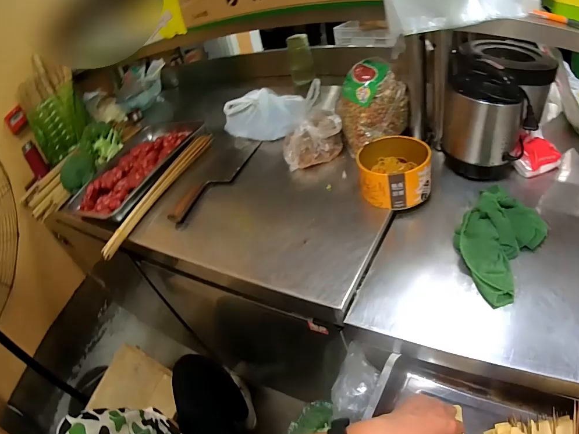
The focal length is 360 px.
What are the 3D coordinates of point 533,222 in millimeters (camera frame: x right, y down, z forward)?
(358, -2, 443)

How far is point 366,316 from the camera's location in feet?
1.471

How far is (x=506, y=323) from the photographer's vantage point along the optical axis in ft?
1.241

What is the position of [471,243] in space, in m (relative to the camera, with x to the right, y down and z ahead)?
(0.250, 0.034, 0.449)

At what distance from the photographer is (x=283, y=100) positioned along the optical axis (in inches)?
33.55

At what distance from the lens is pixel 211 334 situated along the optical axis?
3.556 ft

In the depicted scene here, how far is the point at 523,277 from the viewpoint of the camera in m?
0.417

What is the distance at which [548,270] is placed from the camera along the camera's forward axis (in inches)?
16.28

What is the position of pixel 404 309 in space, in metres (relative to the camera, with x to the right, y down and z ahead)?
(0.148, 0.120, 0.437)

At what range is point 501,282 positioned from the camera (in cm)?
41.2

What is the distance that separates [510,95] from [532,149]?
5.88 inches

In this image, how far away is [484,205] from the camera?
1.508 ft

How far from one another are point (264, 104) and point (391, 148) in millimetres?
389

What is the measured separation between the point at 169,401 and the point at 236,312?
13.13 inches

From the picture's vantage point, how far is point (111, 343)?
66.17 inches

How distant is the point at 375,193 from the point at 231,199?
295mm

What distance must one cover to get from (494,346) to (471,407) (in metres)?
0.119

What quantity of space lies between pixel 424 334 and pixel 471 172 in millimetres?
340
